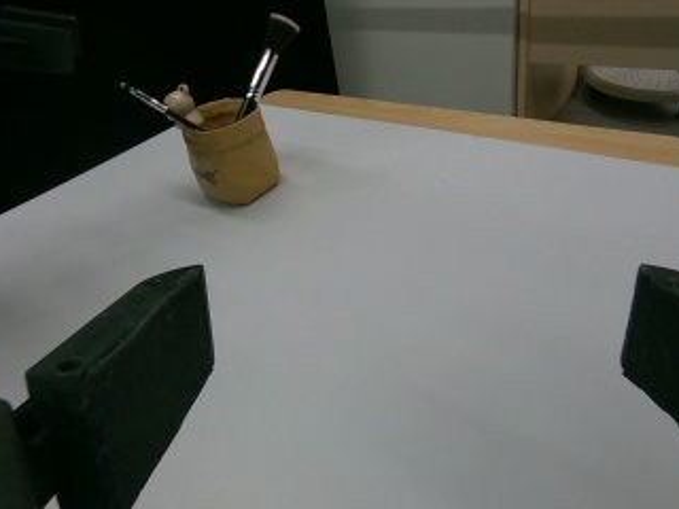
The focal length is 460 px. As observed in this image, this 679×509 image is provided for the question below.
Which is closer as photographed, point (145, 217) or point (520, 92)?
point (145, 217)

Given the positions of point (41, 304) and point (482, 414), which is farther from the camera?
point (41, 304)

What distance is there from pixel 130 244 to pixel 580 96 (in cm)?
193.2

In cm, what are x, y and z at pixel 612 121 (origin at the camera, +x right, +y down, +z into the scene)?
(100.3, -48.9, 161.5)

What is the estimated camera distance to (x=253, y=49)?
148.0 centimetres

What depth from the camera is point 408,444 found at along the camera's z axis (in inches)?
8.91

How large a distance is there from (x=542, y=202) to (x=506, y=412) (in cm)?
19.3

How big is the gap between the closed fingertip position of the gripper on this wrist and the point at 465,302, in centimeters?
19.2

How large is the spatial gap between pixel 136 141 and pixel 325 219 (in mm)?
1067

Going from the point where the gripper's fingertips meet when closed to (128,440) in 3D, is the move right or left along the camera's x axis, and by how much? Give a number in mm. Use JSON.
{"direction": "left", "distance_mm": 49}

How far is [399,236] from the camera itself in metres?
0.358

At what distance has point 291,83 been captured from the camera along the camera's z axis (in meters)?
1.638

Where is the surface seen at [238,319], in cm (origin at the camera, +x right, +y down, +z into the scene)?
(-6.8, 4.4, 32.1)

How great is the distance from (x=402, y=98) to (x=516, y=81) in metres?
0.434

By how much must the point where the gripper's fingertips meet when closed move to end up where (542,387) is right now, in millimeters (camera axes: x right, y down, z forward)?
(89, 61, 122)

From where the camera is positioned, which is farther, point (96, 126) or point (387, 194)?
point (96, 126)

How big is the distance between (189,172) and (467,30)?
4.017ft

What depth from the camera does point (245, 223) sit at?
0.417 metres

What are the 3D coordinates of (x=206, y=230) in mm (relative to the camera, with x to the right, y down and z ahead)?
(-117, -22, 421)

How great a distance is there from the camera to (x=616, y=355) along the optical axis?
239 mm

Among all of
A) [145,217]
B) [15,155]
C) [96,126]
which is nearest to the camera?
[145,217]

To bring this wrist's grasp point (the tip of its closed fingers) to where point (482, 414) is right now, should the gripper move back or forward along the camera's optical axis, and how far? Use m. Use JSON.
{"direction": "forward", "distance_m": 0.118}

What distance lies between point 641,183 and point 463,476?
281mm

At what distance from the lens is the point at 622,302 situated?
0.866ft

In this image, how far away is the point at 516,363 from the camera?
247 millimetres

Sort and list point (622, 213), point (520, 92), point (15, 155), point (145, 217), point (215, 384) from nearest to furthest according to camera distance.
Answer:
1. point (215, 384)
2. point (622, 213)
3. point (145, 217)
4. point (15, 155)
5. point (520, 92)

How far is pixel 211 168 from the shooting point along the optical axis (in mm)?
423
